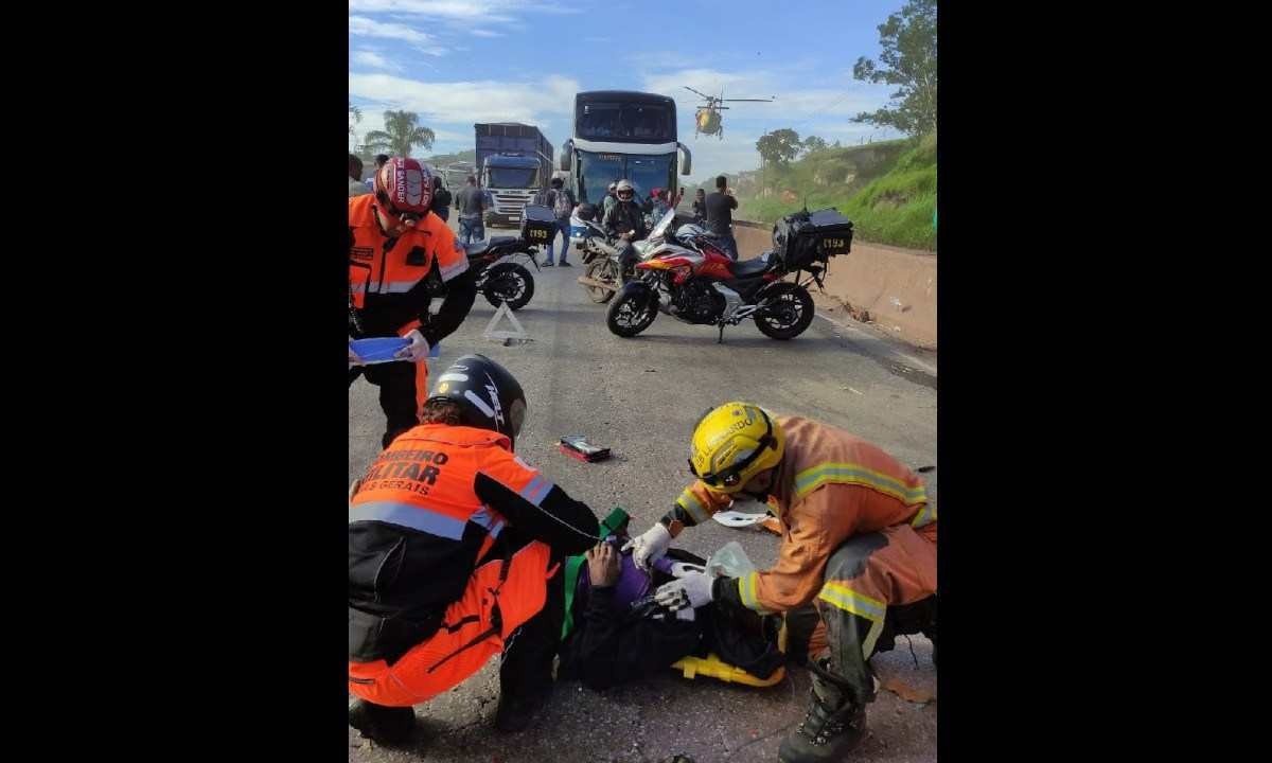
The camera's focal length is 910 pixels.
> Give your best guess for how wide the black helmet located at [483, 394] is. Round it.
1ft
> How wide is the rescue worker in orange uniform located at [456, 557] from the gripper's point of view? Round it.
2ft
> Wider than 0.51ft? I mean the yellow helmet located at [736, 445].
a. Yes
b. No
a
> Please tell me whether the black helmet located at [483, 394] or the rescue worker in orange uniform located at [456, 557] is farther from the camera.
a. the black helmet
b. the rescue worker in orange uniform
a
